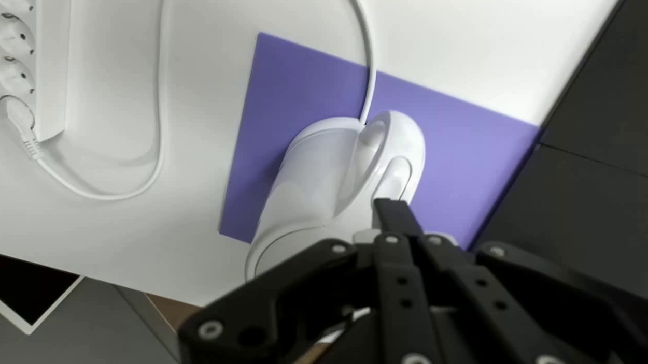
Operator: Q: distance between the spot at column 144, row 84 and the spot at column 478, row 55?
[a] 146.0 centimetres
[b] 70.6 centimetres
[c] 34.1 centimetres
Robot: c
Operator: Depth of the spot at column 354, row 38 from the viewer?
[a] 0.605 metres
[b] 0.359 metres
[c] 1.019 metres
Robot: b
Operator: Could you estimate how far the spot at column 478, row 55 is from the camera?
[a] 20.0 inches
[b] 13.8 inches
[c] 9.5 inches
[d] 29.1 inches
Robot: b
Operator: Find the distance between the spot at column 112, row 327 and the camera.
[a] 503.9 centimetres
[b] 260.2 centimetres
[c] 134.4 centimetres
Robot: c
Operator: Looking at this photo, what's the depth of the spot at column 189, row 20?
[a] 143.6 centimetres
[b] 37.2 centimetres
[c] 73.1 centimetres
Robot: b
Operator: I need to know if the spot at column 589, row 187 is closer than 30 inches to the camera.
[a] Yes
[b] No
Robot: a
